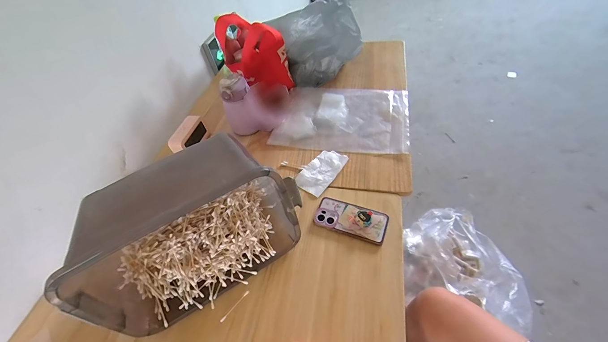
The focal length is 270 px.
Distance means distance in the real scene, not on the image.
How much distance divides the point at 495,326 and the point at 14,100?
3.429 ft

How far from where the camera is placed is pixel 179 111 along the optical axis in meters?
1.01

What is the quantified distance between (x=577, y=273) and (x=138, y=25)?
5.677 feet

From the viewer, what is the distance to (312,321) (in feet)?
1.68

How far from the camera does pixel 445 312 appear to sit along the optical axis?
476mm

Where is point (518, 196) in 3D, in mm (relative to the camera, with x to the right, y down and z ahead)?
(938, 113, 1161)

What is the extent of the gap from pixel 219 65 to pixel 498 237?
4.700 ft

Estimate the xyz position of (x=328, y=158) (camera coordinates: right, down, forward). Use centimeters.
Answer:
(7.0, -3.6, 74.8)

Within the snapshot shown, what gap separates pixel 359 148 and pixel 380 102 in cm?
21.2

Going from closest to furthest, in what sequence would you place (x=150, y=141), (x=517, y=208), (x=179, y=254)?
(x=179, y=254) < (x=150, y=141) < (x=517, y=208)

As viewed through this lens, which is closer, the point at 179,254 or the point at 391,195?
the point at 179,254

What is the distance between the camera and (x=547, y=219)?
3.610 feet

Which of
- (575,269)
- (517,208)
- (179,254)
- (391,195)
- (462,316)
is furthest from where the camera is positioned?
(517,208)

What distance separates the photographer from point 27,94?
23.24 inches

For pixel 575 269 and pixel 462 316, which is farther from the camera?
pixel 575 269

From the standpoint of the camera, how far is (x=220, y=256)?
21.79 inches

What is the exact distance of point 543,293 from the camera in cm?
95.1

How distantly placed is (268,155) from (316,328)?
476mm

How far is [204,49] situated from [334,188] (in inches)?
34.50

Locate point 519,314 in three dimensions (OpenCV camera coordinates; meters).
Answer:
(0.561, 0.372, 0.691)

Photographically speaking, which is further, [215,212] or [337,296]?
[215,212]

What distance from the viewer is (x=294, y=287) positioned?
54.7cm

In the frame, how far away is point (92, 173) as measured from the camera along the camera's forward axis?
2.310 ft
